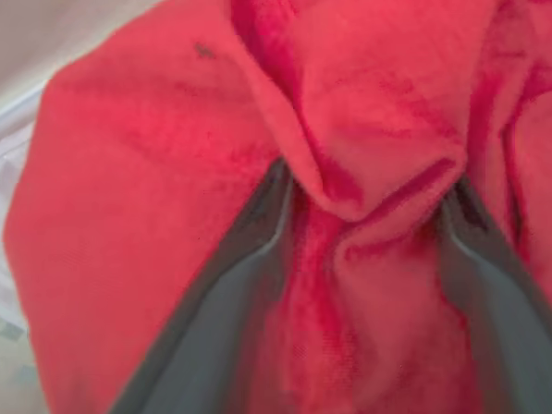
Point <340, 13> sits 80 mm from the camera.
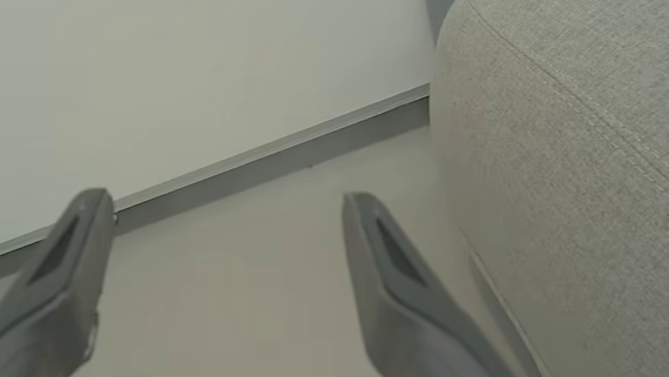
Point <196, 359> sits 672 mm from the camera.
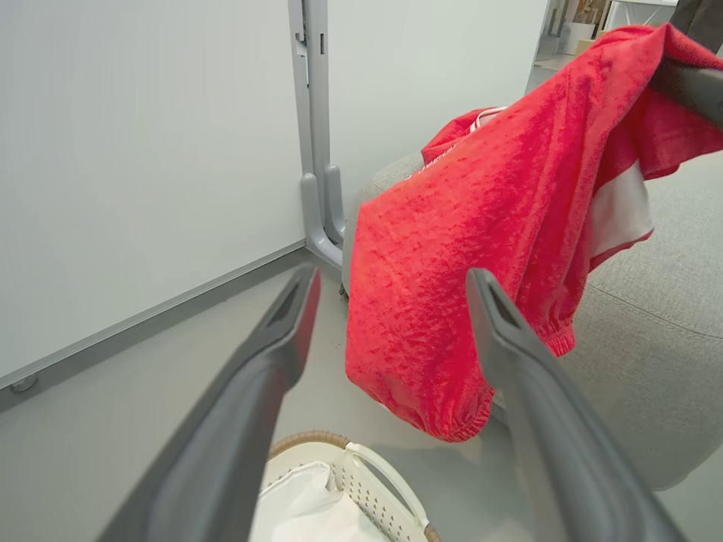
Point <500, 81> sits 1148 mm from the camera.
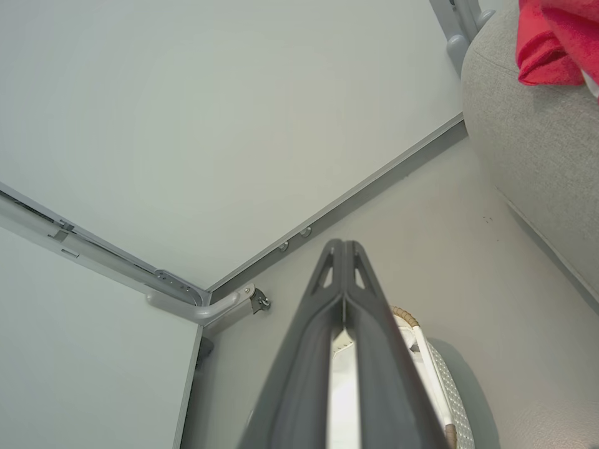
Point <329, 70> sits 607 mm from the camera.
